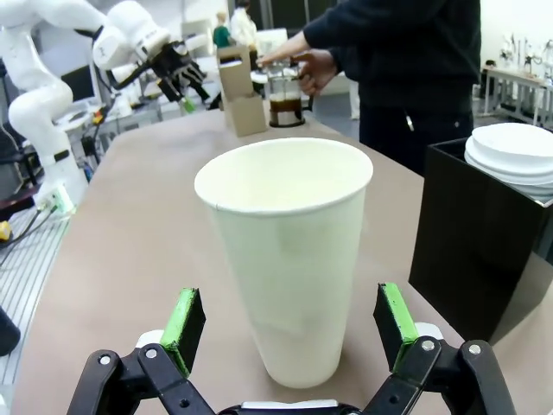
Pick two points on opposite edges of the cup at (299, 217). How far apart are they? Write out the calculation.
Physical span ≈ 12.8 cm
Endpoints: (269, 141), (344, 331)
Span in the image = √((344 − 269)² + (331 − 141)²) = 204 px
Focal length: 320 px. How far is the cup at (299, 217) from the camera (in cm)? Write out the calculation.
Distance = focal length × physical span / span in the image = 320 × 12.8 / 204 = 20.1 cm
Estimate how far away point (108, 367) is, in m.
0.08
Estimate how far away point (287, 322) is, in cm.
16.2
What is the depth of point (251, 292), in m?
0.16
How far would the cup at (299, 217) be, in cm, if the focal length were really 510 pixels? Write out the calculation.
Distance = focal length × physical span / span in the image = 510 × 12.8 / 204 = 32.0 cm
